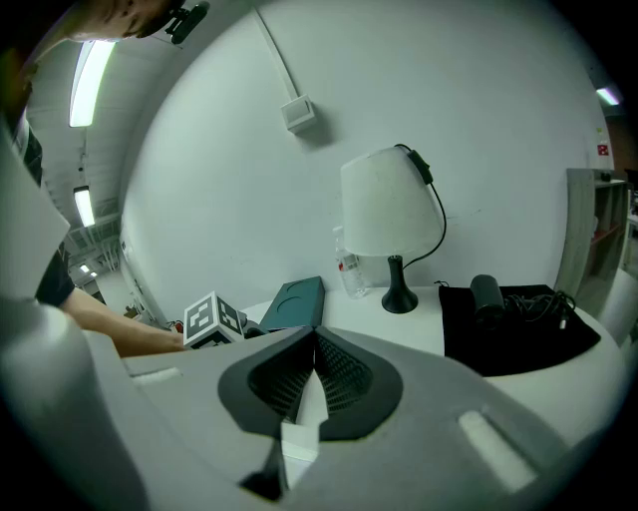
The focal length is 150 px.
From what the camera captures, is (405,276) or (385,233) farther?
(405,276)

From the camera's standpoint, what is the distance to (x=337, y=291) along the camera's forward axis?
527 mm

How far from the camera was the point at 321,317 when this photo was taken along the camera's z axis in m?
0.412

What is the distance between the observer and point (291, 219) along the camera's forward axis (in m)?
0.486

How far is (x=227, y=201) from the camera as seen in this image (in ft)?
1.753

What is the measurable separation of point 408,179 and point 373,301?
340 mm

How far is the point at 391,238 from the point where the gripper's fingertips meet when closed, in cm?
18.8

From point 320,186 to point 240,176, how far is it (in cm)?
30.6

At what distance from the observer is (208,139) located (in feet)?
1.519

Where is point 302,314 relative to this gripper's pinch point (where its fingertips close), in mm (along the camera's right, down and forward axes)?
(-29, 102, 252)

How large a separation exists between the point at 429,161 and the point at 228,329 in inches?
22.23

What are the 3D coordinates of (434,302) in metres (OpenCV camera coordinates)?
(0.303, 0.129, 0.320)

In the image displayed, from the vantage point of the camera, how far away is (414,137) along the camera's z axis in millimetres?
300

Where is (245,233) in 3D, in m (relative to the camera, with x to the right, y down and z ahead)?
(-0.282, -0.078, 0.561)

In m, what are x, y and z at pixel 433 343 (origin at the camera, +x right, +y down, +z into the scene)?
(0.231, 0.181, 0.227)

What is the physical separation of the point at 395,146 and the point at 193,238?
3.051 feet

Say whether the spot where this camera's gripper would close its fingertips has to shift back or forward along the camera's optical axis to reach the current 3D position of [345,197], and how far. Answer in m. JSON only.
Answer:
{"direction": "forward", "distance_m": 0.176}

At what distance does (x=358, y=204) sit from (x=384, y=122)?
295mm

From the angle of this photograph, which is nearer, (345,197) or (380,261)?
(345,197)

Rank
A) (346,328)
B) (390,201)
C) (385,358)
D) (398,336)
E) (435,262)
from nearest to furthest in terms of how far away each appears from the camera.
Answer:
1. (385,358)
2. (390,201)
3. (398,336)
4. (346,328)
5. (435,262)

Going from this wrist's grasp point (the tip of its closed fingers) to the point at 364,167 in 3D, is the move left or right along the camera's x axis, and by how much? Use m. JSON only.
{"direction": "right", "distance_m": 0.085}

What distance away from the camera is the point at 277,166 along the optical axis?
43.5cm

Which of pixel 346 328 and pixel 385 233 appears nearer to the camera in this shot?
pixel 385 233

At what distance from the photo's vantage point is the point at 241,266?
0.629 meters

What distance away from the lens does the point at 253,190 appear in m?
0.487

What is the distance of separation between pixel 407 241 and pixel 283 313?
342 mm

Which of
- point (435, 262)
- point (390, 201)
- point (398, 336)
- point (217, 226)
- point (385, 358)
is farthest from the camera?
point (217, 226)
